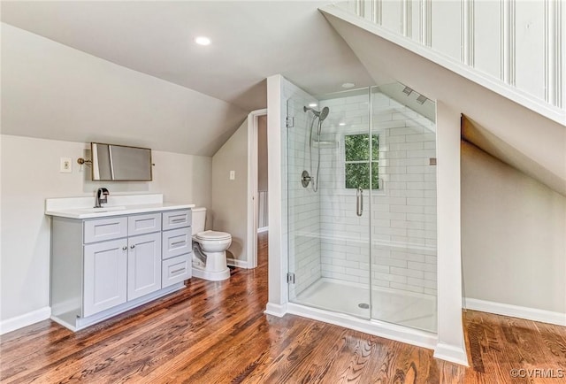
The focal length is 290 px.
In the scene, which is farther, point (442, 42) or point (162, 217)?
point (162, 217)

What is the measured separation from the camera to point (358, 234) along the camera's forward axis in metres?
3.00

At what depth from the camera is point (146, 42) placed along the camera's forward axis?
1921 mm

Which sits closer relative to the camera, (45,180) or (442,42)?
(442,42)

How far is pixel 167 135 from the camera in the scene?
321 cm

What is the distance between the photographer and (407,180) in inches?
105

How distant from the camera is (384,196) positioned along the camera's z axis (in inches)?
109

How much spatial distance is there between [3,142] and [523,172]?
4065 millimetres

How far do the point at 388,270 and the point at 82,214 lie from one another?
265 centimetres

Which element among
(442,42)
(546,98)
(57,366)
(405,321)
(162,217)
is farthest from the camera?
(162,217)

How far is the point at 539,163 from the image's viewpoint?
5.63 feet

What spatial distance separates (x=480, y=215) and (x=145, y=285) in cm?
307

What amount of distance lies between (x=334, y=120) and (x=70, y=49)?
2272 millimetres

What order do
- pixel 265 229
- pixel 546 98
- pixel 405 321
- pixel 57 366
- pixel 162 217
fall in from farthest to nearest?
pixel 265 229
pixel 162 217
pixel 405 321
pixel 57 366
pixel 546 98

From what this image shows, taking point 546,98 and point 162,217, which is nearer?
point 546,98

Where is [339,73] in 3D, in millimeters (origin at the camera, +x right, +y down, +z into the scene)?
(481, -1010, 2473)

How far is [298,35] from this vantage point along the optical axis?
6.07ft

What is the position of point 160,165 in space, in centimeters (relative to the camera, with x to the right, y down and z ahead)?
(-143, -32, 338)

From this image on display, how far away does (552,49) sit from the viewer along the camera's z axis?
1.11 metres

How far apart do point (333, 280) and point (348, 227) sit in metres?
0.60

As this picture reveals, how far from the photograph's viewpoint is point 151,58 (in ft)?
7.09

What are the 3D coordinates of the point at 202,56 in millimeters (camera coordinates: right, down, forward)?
(-589, -998, 2125)

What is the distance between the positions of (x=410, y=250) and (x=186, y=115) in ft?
8.71
